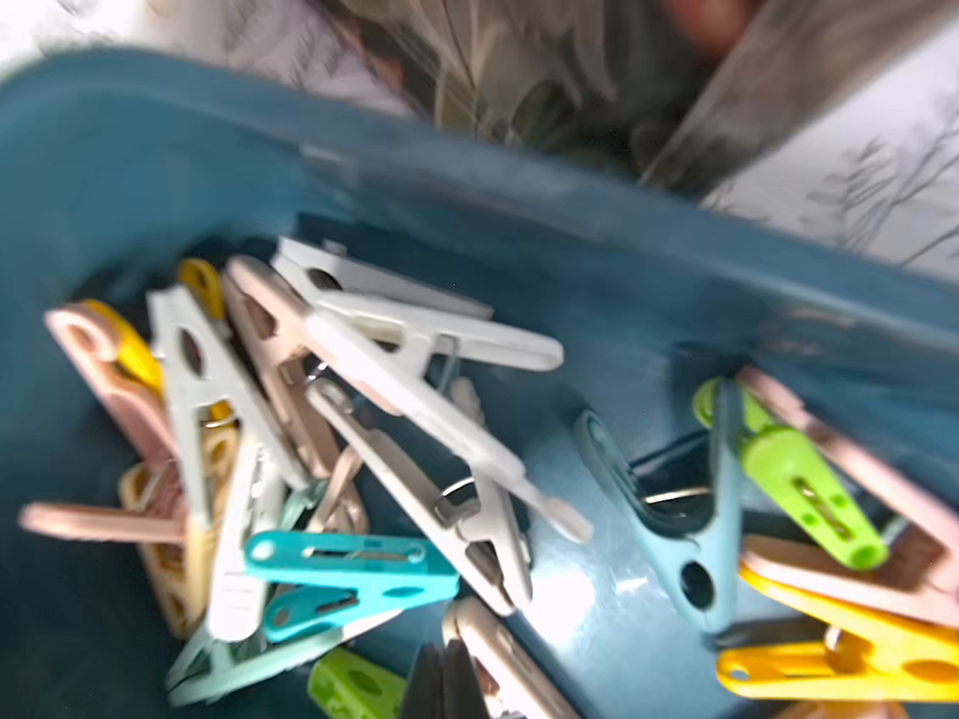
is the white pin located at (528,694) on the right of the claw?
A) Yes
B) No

A)

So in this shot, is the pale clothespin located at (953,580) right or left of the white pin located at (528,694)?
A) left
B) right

B)

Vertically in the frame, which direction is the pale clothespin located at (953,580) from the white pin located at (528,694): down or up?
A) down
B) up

B)

